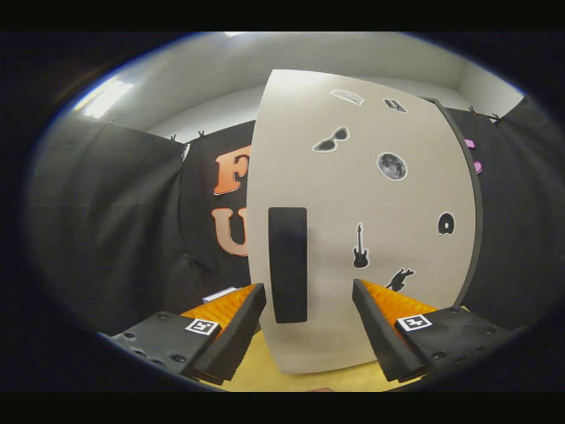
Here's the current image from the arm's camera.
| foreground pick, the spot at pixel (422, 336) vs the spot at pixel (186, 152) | spot at pixel (422, 336) |
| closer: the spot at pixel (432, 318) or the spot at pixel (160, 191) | spot at pixel (432, 318) |
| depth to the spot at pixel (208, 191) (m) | 1.25 |
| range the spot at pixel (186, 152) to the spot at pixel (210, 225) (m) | 0.77 |
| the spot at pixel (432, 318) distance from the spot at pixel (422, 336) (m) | 0.02 |
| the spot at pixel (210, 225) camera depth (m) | 1.21 |
